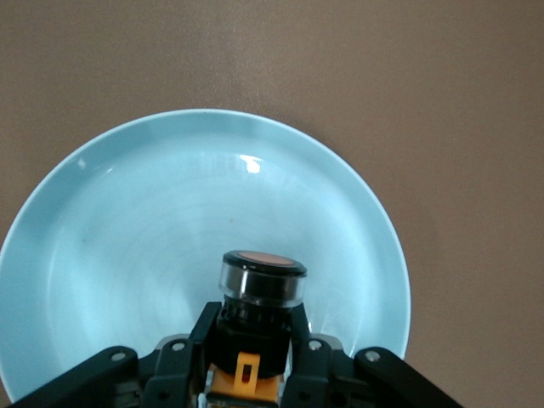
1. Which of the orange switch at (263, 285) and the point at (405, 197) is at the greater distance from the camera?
point at (405, 197)
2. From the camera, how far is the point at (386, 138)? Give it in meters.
0.169
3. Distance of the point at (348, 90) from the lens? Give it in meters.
0.166
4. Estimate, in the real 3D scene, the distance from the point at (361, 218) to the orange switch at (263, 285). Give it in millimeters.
63
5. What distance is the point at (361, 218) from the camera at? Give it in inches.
6.3
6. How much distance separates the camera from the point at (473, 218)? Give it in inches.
7.0
